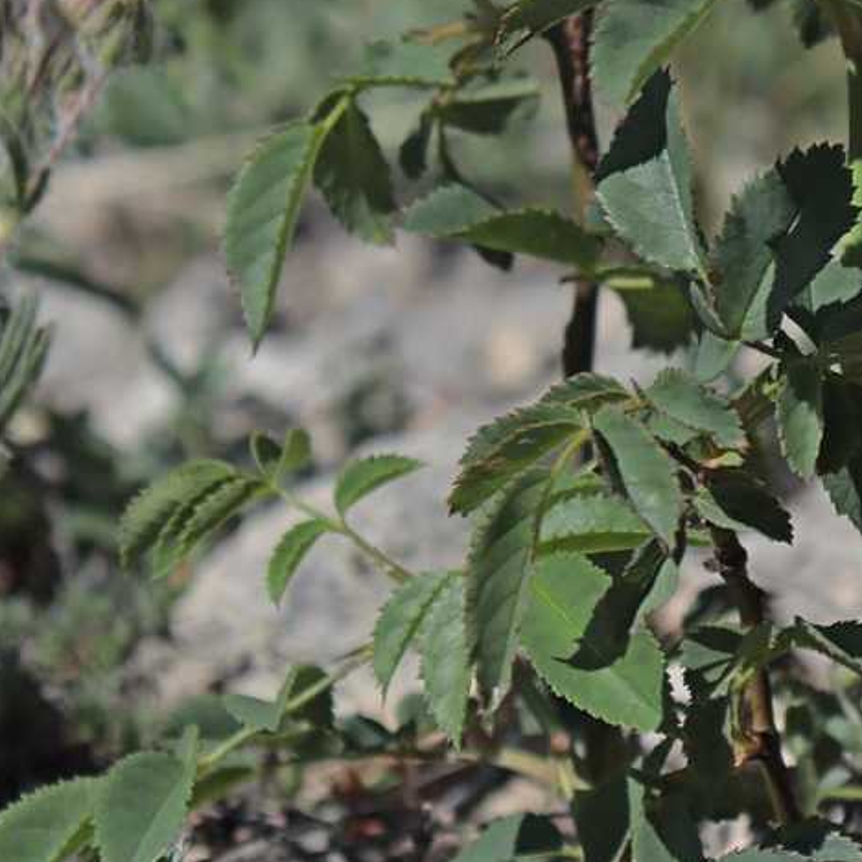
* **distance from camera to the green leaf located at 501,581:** 32.1 centimeters
